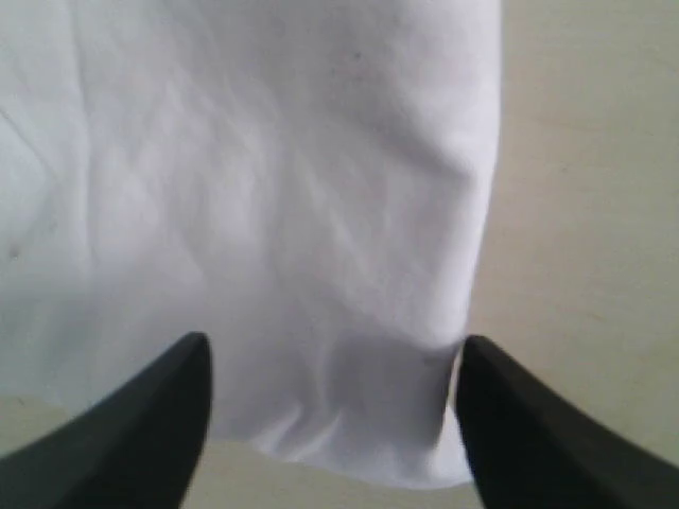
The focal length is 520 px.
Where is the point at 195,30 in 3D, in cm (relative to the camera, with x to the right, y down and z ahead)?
(-3.6, -5.2, 13.5)

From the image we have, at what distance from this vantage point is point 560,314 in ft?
0.459

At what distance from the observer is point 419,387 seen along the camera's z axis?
4.91 inches

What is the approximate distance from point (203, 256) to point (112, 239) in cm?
3.1

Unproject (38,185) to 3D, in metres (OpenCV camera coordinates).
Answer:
(-0.089, -0.014, 0.158)

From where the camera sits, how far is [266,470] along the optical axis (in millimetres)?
179

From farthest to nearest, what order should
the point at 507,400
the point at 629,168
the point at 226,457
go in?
the point at 226,457 > the point at 629,168 > the point at 507,400

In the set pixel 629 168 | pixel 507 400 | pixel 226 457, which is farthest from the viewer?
pixel 226 457

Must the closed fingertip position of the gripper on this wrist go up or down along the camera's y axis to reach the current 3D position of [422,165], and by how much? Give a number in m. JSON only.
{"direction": "up", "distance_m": 0.046}

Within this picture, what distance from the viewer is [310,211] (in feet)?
0.423

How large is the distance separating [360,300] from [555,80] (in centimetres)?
7.3

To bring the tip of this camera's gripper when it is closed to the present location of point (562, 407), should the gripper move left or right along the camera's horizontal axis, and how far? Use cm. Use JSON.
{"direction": "right", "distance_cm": 3.7}

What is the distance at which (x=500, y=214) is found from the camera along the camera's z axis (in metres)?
0.141

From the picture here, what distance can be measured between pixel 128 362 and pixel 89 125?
0.234ft

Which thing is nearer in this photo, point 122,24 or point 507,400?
point 507,400

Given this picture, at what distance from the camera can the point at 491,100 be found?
0.123 meters

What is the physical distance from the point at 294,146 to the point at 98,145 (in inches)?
2.44

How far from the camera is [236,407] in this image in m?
0.143

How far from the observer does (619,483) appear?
64mm

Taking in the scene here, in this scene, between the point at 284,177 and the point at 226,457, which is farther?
the point at 226,457

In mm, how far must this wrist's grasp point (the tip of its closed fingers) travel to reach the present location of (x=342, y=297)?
17

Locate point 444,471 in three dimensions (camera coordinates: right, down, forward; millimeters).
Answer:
(27, 61, 133)

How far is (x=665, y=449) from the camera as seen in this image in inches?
5.35

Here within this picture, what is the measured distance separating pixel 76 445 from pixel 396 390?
74 millimetres

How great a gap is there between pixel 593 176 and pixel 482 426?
6.9 centimetres

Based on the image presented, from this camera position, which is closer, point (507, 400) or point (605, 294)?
point (507, 400)

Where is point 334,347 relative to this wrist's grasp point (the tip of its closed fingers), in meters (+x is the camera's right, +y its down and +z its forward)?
(0.000, -0.003, 0.011)
